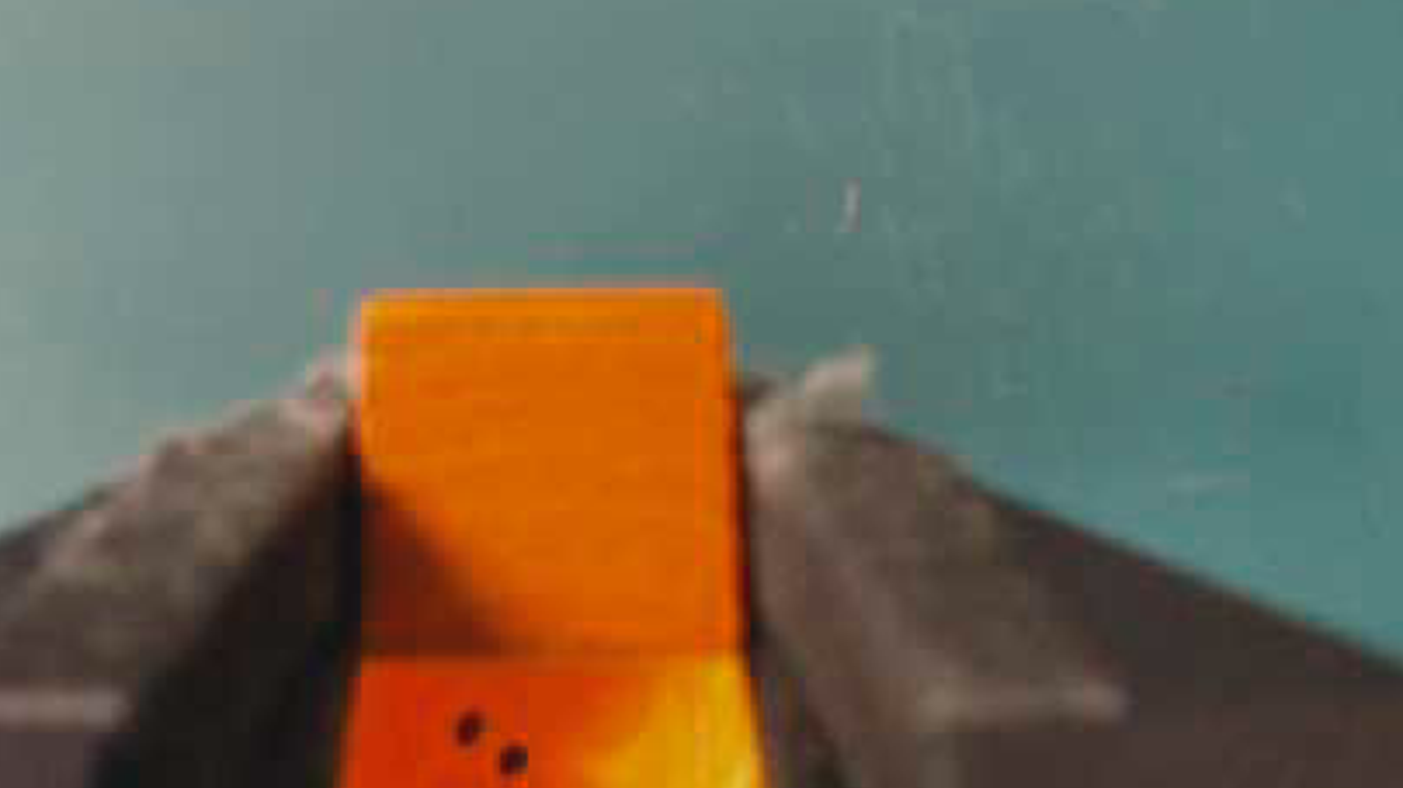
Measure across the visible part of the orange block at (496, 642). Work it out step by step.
Actual span ≈ 2.3 cm
Edge pixels: (362, 642), (741, 642)
Apparent span = 741 − 362 = 379 px
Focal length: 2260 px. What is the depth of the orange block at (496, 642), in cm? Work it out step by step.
Distance from the camera = focal length × actual span / apparent span = 2260 × 2.3 / 379 = 13.7 cm
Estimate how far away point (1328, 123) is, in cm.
27.7
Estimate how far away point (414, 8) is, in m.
0.280
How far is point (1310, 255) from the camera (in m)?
0.272
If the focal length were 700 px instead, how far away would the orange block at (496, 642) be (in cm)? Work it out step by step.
Distance from the camera = focal length × actual span / apparent span = 700 × 2.3 / 379 = 4.2 cm
